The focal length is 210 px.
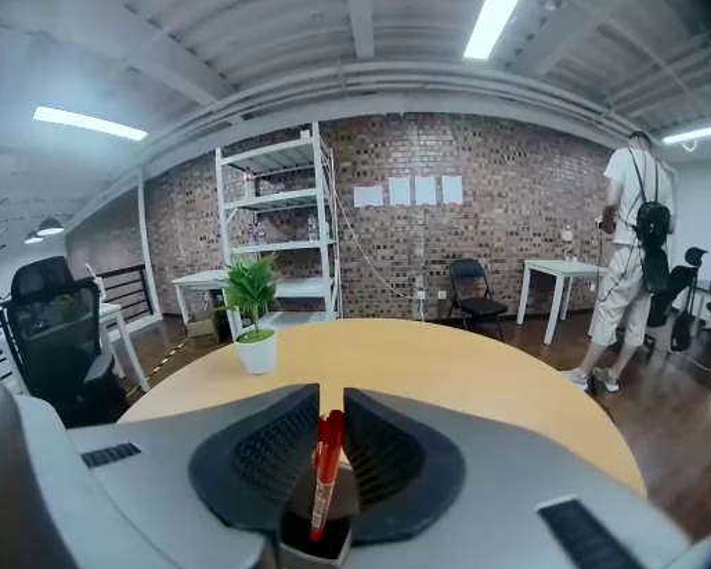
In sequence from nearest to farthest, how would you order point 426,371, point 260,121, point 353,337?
point 426,371
point 353,337
point 260,121

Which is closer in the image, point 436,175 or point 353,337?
point 353,337

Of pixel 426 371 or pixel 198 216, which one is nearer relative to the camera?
pixel 426 371

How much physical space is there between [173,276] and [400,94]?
394.1 cm

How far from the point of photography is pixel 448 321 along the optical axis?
230.9cm

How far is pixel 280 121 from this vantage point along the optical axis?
1980 millimetres

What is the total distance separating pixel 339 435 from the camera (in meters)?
0.100

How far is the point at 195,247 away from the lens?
244.3 cm

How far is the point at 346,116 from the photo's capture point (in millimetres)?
1944

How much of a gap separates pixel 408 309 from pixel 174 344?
111.86 inches

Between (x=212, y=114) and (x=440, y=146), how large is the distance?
2552mm

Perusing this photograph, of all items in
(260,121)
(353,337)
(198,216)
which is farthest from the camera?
(198,216)

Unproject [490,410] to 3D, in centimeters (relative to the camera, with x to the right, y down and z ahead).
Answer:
(25.7, 23.2, 32.7)

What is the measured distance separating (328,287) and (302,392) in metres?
1.669

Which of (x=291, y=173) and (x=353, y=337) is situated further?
(x=291, y=173)

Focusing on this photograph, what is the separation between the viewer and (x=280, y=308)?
8.341 feet

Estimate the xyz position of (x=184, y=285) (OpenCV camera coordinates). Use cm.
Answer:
(-196.7, 1.4, 197.8)

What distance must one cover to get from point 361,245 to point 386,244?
0.269 m

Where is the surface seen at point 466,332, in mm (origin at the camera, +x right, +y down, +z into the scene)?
(359, 154, 633)

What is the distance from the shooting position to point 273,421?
6.8 cm

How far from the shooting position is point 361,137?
2.005 metres

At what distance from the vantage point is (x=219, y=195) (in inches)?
63.43

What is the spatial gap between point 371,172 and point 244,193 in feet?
5.002
